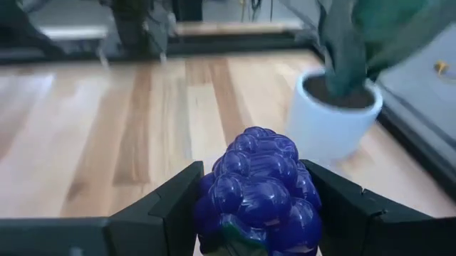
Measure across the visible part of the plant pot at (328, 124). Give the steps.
True span ≈ 8.8 cm
Opposite edges: (290, 107), (368, 128)
Span in the image = √((368 − 290)² + (128 − 107)²) = 81 px
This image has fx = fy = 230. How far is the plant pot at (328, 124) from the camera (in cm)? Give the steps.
Depth = focal length × true span / span in the image = 230 × 8.8 / 81 = 25.0 cm
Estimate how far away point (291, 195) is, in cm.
7.6
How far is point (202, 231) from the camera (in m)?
0.076
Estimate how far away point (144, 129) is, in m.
0.310
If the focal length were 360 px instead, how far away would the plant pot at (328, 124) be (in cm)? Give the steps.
Depth = focal length × true span / span in the image = 360 × 8.8 / 81 = 39.1 cm
